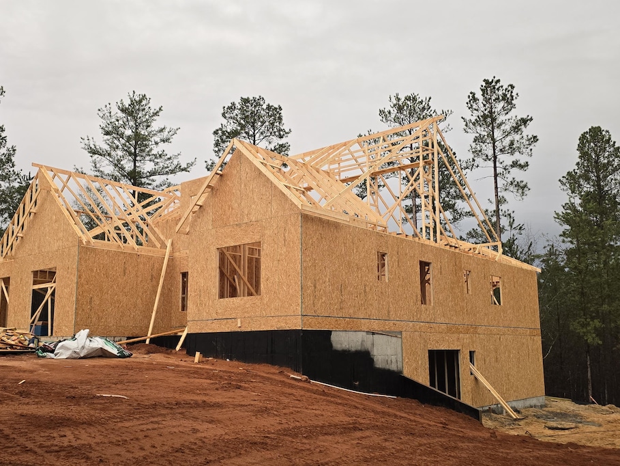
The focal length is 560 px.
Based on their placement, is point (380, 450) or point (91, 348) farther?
point (91, 348)

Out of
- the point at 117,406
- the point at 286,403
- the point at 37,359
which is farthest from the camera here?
the point at 37,359

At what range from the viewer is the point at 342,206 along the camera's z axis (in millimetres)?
14967

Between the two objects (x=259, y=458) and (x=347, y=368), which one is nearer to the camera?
(x=259, y=458)

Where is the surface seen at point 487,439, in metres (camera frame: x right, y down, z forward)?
(3.58, 4.15, 11.37)

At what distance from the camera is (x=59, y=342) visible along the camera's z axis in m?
13.6

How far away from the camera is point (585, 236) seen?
100 ft

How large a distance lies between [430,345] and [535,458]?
295 inches

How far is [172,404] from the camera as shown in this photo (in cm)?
831

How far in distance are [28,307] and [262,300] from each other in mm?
9564

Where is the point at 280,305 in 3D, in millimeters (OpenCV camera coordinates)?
(-696, 1717, 13181)

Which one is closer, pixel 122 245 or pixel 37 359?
pixel 37 359

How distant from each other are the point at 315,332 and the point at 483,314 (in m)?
9.03

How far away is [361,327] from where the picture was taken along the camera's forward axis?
1417 centimetres

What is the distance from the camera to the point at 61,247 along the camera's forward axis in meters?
17.5

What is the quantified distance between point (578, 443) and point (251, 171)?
1018 cm

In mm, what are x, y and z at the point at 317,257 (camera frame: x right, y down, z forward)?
(176, 594, 13330)

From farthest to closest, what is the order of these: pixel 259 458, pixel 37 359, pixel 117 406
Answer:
pixel 37 359 → pixel 117 406 → pixel 259 458

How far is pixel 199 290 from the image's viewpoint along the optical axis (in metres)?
15.2

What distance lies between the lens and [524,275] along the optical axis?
75.7 feet

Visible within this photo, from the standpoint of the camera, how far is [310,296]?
13.0m

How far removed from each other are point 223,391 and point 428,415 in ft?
18.1

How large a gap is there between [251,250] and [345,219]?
16.3 ft
